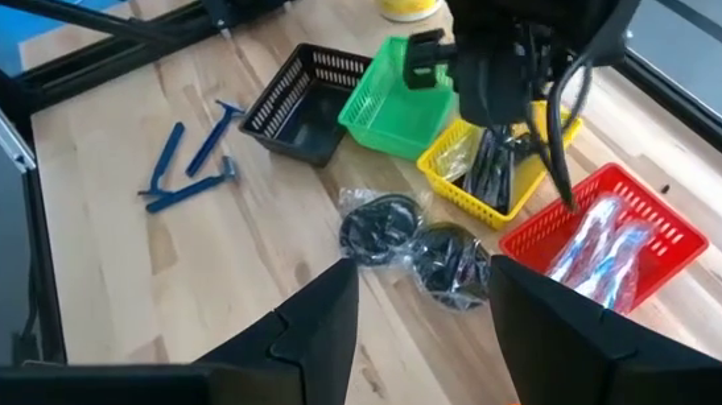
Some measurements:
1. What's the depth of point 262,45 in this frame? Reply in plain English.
Seen from the camera, point 262,45 lies at a depth of 26.0 inches.
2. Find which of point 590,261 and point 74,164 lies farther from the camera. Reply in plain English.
Between point 590,261 and point 74,164, the one lying at greater depth is point 74,164.
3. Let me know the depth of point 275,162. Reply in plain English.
From where the picture was taken, point 275,162 is about 21.4 inches away.
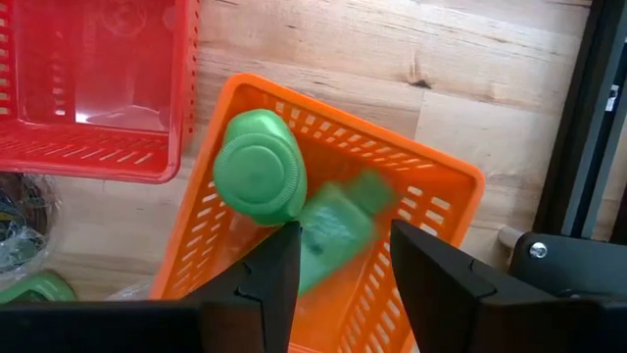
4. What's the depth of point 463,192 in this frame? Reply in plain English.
Seen from the camera, point 463,192 lies at a depth of 5.5 inches.
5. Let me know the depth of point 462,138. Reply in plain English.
From where the picture was taken, point 462,138 is about 7.5 inches away.
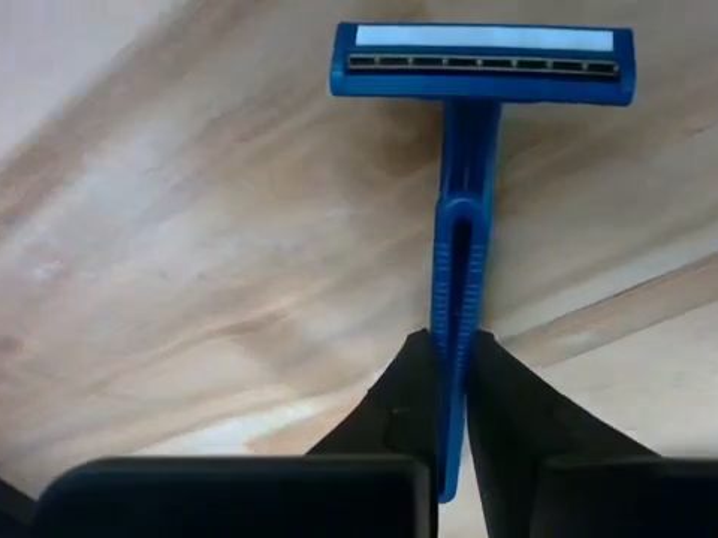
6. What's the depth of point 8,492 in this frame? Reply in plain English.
Seen from the camera, point 8,492 lies at a depth of 6.2 inches.
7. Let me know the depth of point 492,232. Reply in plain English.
From where the picture was taken, point 492,232 is about 3.6 inches away.
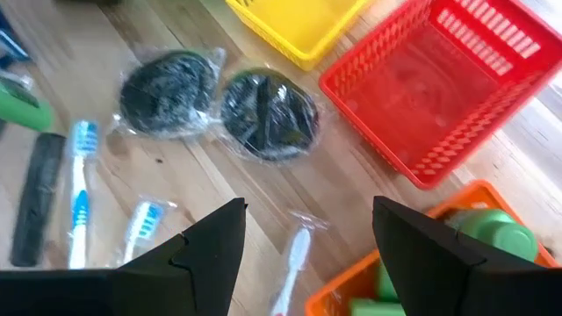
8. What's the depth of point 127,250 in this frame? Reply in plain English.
Seen from the camera, point 127,250 lies at a depth of 9.9 inches.
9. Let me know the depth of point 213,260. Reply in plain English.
From where the picture was taken, point 213,260 is about 2.8 inches away.
